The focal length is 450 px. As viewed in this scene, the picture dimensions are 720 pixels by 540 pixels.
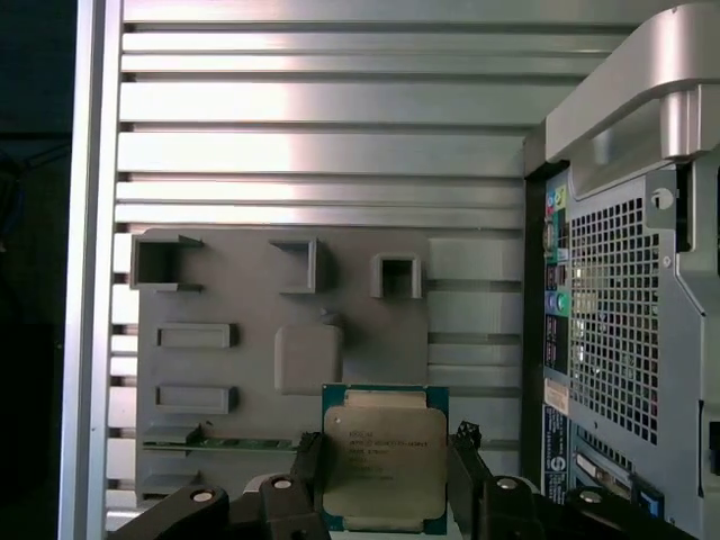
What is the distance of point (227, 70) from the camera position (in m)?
0.347

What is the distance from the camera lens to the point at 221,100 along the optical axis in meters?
0.347

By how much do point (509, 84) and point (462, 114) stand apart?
0.138ft

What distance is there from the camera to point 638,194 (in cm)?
20.6

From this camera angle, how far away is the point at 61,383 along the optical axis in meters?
1.198

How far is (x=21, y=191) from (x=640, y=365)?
1.493m

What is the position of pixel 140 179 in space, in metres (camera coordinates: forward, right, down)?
(0.351, -0.173, -0.077)

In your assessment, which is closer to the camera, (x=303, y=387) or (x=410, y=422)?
(x=410, y=422)

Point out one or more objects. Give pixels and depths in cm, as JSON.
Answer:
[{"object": "grey tray", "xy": [249, 365], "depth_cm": 33.4}, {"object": "cpu", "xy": [384, 461], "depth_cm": 15.3}]

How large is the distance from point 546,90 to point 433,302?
0.183 m

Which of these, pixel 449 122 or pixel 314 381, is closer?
pixel 314 381

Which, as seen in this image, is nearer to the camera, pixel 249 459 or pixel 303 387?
pixel 303 387

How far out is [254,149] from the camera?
345 millimetres

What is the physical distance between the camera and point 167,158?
1.139ft

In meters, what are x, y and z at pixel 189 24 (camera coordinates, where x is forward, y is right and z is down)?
(0.350, -0.134, -0.200)

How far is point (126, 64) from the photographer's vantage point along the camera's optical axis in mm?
350

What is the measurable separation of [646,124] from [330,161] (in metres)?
0.208

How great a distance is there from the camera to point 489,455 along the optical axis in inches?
13.13
